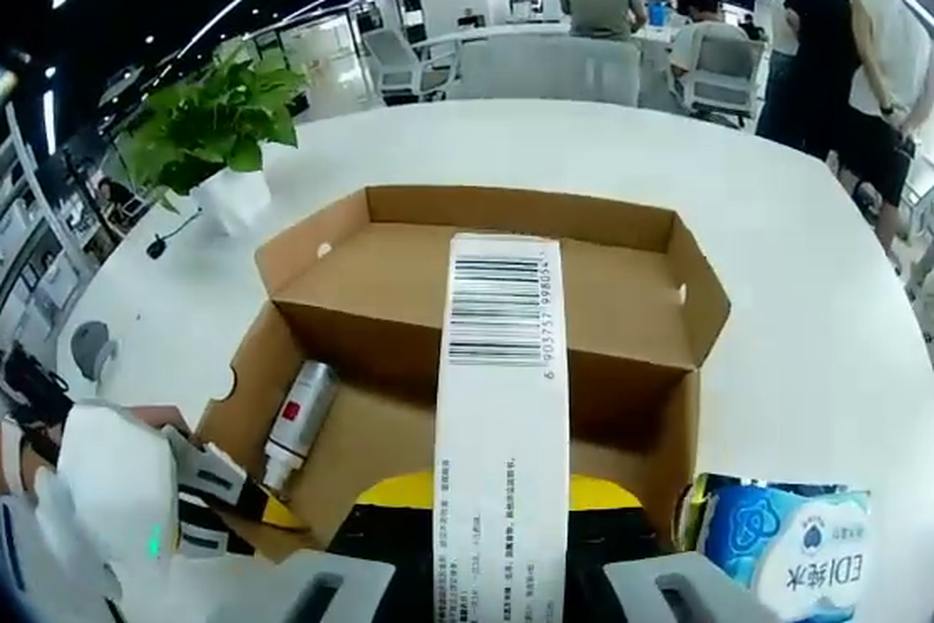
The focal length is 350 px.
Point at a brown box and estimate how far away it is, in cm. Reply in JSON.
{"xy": [354, 277], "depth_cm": 26.5}
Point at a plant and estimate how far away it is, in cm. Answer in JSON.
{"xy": [210, 124], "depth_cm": 37.1}
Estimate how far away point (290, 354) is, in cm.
26.6
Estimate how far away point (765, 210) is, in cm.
37.1
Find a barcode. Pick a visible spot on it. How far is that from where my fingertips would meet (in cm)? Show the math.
Where the fingertips would meet: pixel (506, 459), depth ≈ 12.8 cm
Barcode: pixel (496, 327), depth ≈ 8.5 cm
Forward = object depth - fingertip depth = 8.5 - 12.8 = -4.3 cm
Right of the fingertips ≈ -0.7 cm
Down from the fingertips ≈ -5.2 cm
Total distance = √(forward² + right² + down²) = √((-4.3)² + (-0.7)² + (-5.2)²) = 6.8 cm
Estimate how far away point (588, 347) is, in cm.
19.4
